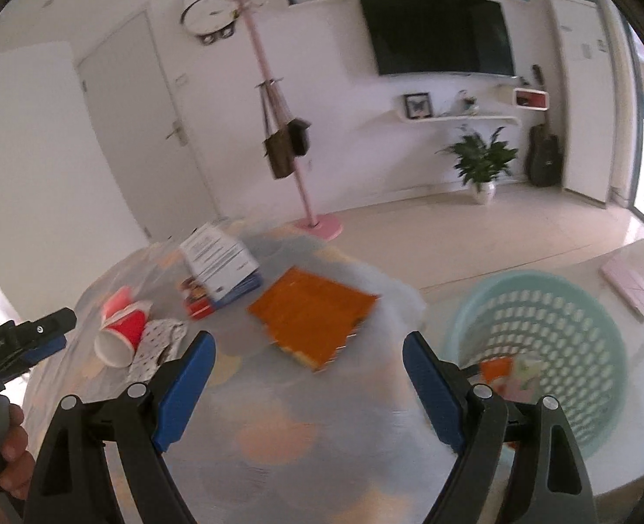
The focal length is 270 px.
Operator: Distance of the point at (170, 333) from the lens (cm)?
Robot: 25.1
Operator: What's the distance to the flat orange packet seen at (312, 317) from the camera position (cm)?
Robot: 22.5
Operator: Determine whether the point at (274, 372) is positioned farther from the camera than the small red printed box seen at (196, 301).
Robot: no
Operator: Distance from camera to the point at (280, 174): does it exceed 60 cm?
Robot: yes
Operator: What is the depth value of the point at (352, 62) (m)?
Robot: 1.306
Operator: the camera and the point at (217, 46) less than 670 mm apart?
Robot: no
